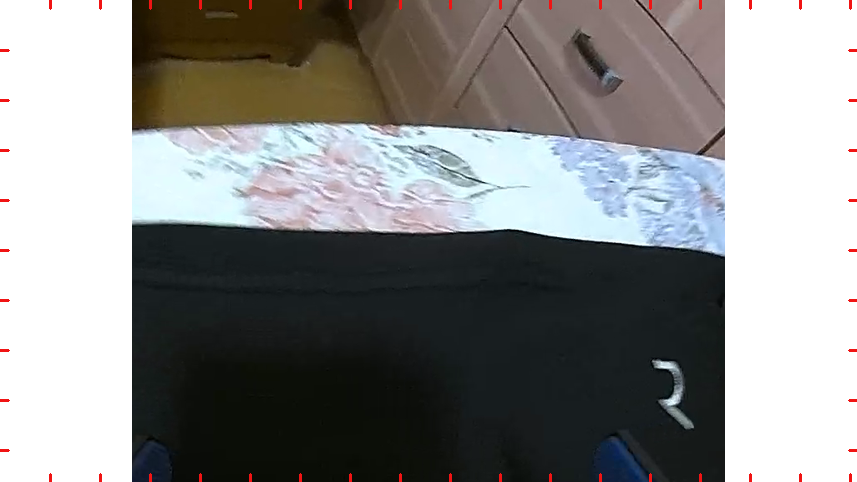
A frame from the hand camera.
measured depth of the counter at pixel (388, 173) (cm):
23.3
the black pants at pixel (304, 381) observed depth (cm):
16.2
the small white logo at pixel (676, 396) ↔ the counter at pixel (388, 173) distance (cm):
17.0
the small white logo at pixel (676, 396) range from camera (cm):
21.6
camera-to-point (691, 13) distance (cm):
51.1
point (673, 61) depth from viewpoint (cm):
54.5
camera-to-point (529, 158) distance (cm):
28.2
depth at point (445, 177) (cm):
24.6
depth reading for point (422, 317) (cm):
19.3
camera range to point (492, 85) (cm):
84.9
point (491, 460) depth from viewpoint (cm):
17.1
